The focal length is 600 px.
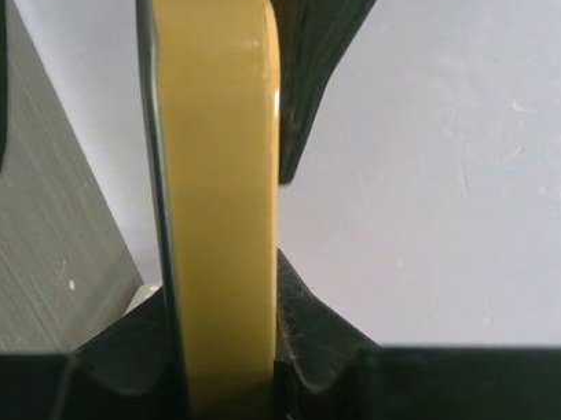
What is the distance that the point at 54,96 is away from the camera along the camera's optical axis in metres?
0.490

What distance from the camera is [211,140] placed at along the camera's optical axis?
2.35 inches

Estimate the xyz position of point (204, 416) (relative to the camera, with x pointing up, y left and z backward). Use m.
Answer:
(-0.026, 0.010, -0.076)

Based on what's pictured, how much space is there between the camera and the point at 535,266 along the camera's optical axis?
0.594 m

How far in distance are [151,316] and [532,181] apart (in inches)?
20.36

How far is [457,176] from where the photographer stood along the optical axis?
1.798 ft

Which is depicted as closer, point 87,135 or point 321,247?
point 87,135

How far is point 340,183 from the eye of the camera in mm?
558

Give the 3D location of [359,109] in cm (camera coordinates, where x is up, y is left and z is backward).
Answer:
(8.8, -6.8, -51.9)

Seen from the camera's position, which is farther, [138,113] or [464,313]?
[464,313]

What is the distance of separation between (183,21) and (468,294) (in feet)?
1.979

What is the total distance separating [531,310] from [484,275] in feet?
0.222

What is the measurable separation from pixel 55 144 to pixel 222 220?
45.8 centimetres

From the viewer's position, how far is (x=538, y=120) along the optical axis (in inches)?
20.35

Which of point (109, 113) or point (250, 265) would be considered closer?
point (250, 265)

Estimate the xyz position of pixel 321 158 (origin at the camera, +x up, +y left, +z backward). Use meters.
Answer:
(0.047, -0.036, -0.546)

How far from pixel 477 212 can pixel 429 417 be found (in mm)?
561

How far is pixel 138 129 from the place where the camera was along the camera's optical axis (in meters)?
0.535

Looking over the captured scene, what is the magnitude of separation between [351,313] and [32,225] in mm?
345

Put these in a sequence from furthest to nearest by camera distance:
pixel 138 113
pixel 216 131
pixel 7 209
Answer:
pixel 138 113 → pixel 7 209 → pixel 216 131

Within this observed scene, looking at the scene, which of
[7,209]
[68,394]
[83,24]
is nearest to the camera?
[68,394]

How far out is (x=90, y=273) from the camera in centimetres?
50.0

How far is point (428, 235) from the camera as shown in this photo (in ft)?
1.912
